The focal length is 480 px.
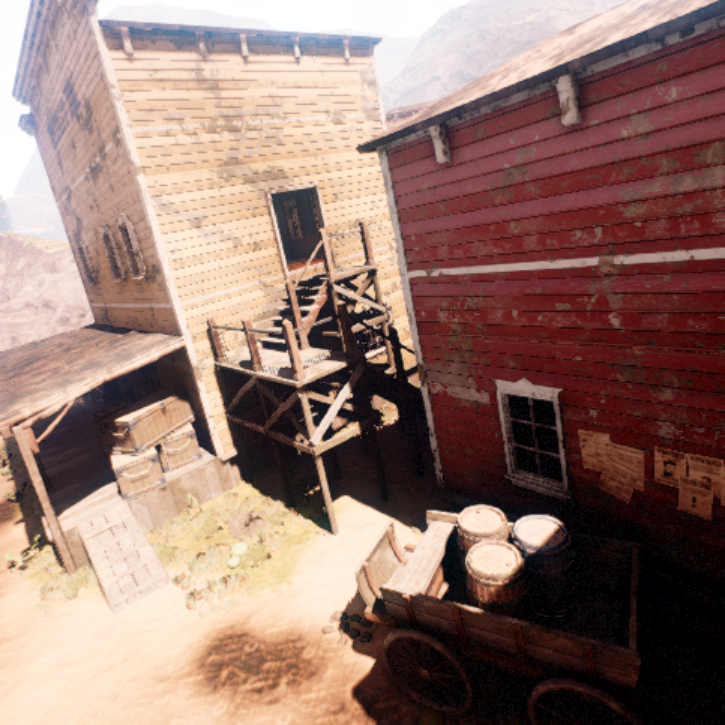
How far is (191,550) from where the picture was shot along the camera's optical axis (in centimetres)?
1037

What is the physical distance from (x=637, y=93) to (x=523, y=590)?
5358 mm

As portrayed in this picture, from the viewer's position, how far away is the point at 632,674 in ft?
16.3

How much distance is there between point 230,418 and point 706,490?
31.4 feet

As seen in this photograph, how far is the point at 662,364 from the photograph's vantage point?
5588 mm

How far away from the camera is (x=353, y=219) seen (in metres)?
14.4

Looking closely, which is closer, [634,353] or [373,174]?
[634,353]

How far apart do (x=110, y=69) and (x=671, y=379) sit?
1167 centimetres

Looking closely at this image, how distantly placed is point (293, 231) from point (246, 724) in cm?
1720

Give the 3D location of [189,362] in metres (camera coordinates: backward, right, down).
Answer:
(-11.55, -4.28, -0.02)

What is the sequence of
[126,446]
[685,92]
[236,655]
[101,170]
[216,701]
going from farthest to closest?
[101,170], [126,446], [236,655], [216,701], [685,92]

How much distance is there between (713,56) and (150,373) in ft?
49.1

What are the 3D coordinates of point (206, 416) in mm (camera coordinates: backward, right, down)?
(-11928, -3971, 1341)

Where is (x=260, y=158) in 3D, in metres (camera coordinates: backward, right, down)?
(-12.18, -2.72, -5.38)

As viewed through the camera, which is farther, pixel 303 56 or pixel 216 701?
pixel 303 56

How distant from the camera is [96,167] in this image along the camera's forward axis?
1223 centimetres

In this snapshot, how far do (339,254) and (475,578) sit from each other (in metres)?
10.4

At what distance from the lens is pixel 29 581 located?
1030 centimetres

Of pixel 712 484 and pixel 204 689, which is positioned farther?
pixel 204 689

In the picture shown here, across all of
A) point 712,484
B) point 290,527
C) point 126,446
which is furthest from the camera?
point 126,446

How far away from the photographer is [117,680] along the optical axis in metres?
7.53

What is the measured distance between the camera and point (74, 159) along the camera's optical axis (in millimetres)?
13757

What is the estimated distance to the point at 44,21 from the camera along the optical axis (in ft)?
36.5
